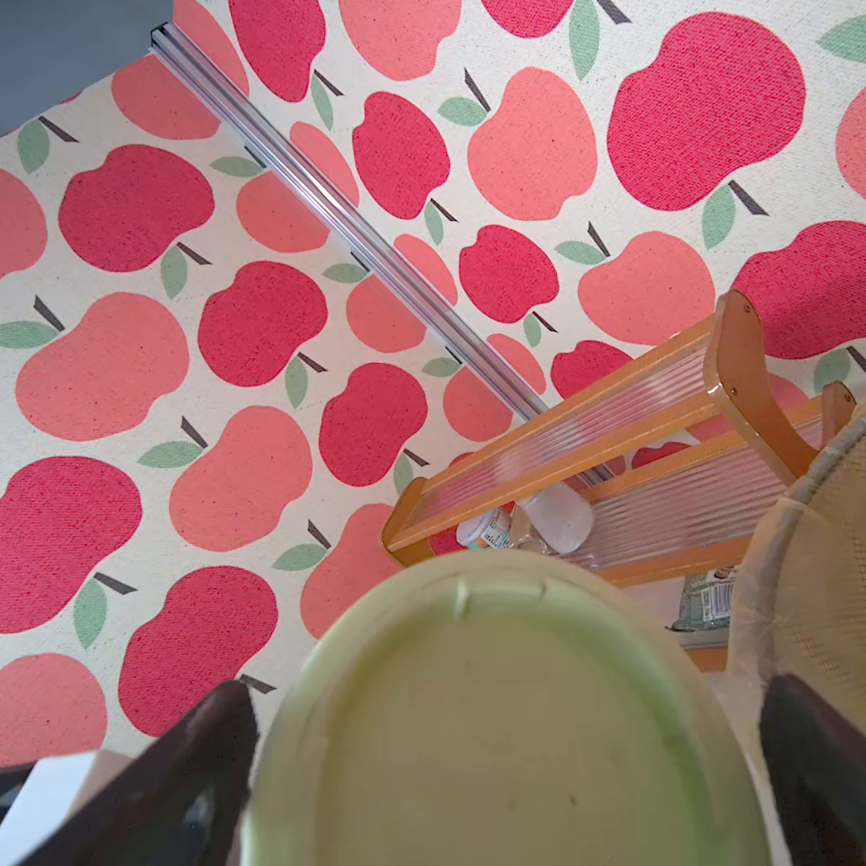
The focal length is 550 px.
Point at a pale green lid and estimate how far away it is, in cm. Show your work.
Pixel: (502, 758)
Edge pixels: (270, 729), (730, 729)
Apparent size = 730 - 270 = 460 px
Actual size ≈ 7.4 cm
Depth = focal length · actual size / apparent size = 550 · 7.4 / 460 = 8.8 cm
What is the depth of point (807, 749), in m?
0.082
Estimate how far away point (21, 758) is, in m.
0.581
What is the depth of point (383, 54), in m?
0.644
